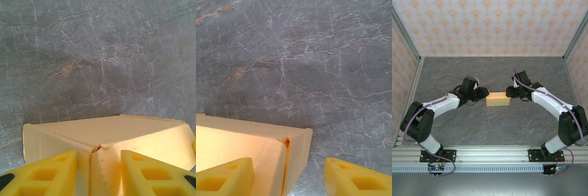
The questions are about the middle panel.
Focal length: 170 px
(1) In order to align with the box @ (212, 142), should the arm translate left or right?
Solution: left
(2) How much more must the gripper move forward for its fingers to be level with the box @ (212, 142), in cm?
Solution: roughly 2.3 cm
